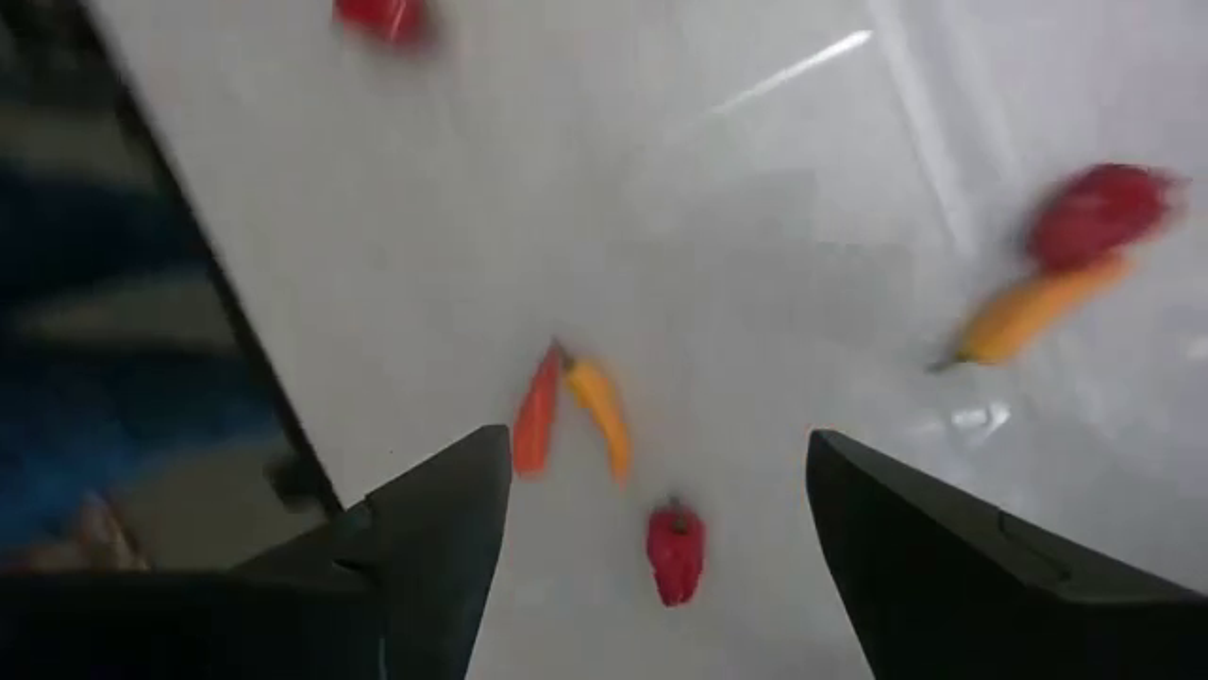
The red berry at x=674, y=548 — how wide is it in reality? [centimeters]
About 2.2 centimeters.
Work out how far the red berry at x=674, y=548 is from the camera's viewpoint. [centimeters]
Close to 24.1 centimeters.
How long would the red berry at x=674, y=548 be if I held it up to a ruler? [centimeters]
It's 4.1 centimeters long.
